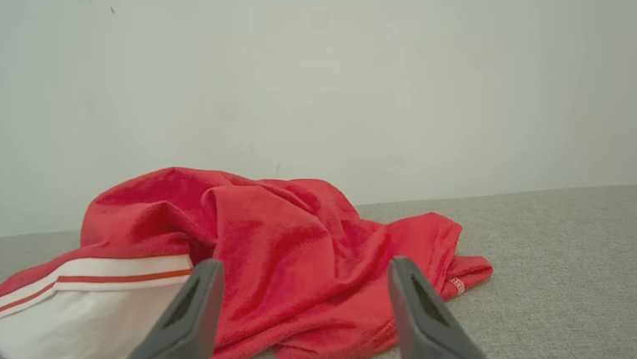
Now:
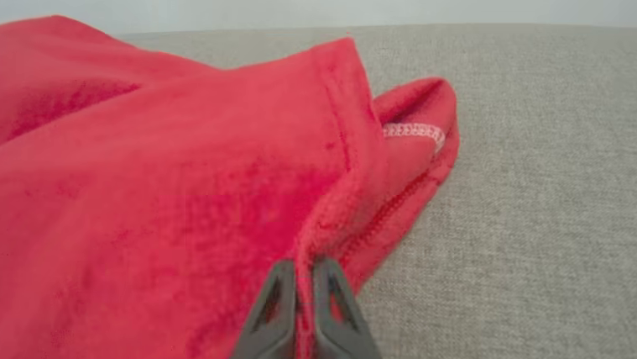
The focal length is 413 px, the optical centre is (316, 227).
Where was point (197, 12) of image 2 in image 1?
hidden
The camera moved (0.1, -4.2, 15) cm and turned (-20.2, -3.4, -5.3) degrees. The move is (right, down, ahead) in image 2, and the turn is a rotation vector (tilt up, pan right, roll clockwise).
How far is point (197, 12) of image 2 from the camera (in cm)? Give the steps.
Match in image 1: hidden, so can't triangulate
Estimated depth: about 48.0 cm
